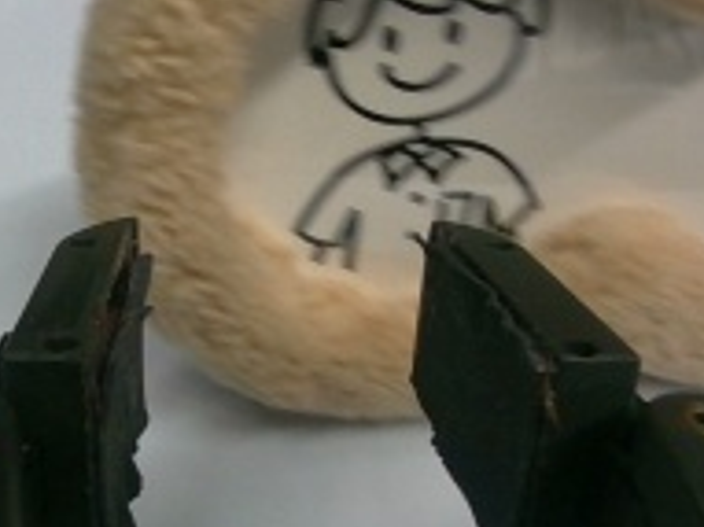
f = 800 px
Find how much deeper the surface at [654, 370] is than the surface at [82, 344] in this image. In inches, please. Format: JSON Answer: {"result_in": 4.6}
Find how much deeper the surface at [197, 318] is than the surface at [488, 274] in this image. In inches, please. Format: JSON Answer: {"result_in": 2.2}
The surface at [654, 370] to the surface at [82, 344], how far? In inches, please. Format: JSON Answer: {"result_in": 5.8}
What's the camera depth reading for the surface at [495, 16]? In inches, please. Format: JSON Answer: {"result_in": 5.8}
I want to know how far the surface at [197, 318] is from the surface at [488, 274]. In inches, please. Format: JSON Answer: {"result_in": 2.9}
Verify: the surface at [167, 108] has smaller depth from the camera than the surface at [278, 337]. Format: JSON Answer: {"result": true}
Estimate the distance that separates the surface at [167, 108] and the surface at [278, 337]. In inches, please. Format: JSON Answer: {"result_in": 2.0}
